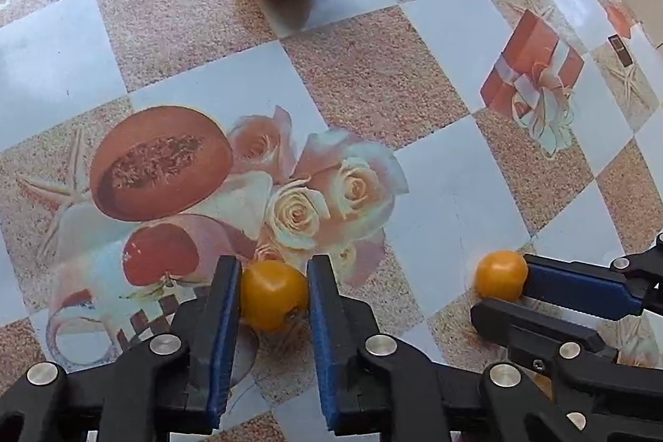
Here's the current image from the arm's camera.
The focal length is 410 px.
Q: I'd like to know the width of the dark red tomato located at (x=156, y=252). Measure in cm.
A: roughly 1.7 cm
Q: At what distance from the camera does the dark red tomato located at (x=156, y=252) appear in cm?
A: roughly 13.2 cm
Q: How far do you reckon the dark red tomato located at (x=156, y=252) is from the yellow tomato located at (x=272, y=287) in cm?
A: roughly 4.4 cm
